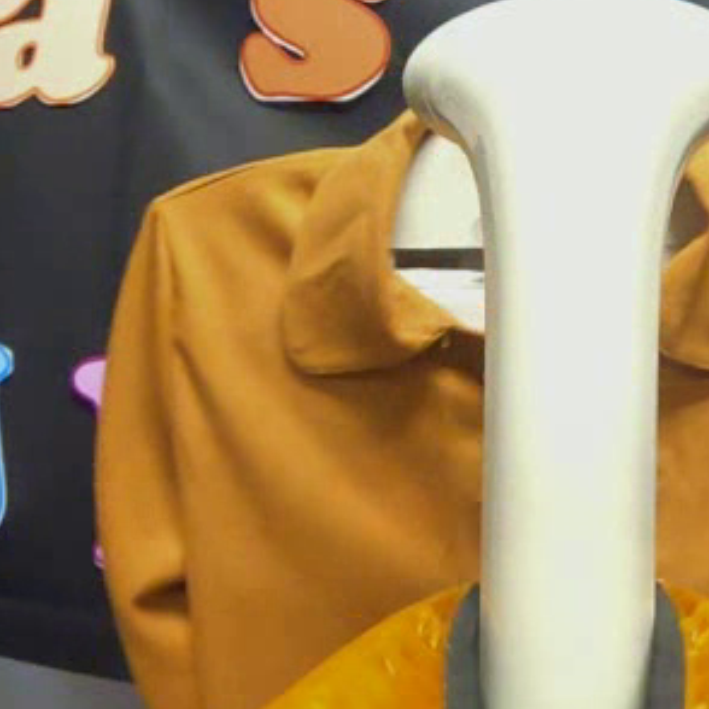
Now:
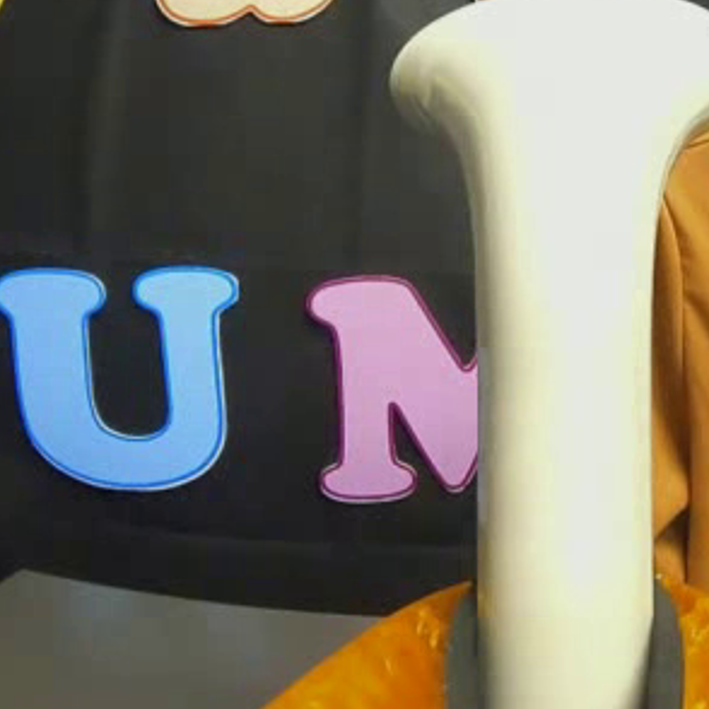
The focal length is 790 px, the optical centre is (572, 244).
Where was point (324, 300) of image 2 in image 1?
[84, 375]
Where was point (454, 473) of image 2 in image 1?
hidden
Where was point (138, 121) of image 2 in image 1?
out of view
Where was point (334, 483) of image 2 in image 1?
[100, 559]
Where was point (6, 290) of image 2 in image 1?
out of view
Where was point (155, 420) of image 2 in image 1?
out of view
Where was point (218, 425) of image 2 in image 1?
out of view
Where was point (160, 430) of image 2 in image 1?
out of view
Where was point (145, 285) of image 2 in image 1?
out of view
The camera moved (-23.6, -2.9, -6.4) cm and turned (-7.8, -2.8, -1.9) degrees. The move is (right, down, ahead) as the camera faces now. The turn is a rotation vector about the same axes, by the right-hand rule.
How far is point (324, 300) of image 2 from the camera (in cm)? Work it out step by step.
In image 1: (84, 375)
Lens distortion: too large to triangulate
Depth by eye ≈ 87.2 cm
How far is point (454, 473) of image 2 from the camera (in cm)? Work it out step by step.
In image 1: hidden, so can't triangulate
Depth by eye ≈ 88.9 cm
